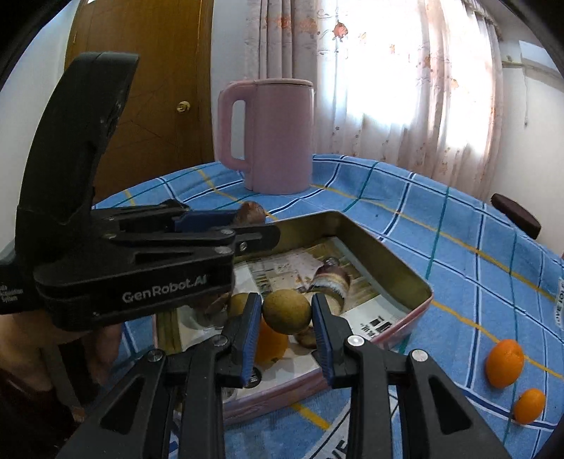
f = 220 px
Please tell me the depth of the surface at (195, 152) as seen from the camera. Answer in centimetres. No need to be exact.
The surface at (195, 152) sits about 94 cm away.
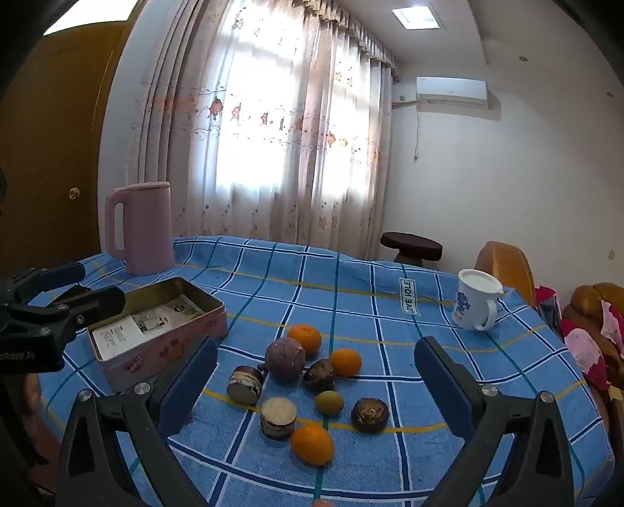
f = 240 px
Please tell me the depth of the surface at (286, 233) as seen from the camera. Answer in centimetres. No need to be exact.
The surface at (286, 233) sits about 159 cm away.
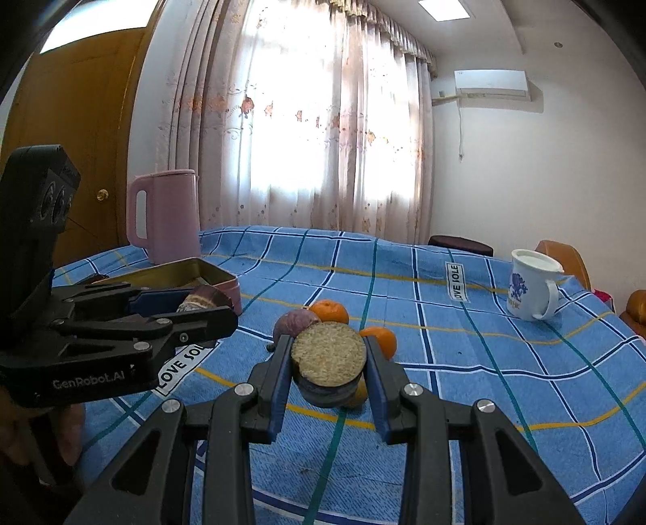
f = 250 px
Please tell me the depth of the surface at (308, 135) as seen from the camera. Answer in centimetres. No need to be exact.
The surface at (308, 135) sits about 131 cm away.
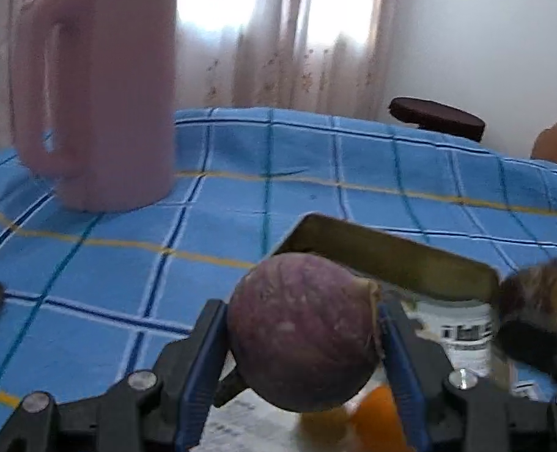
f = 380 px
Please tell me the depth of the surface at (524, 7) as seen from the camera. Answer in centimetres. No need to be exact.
The surface at (524, 7) sits about 174 cm away.
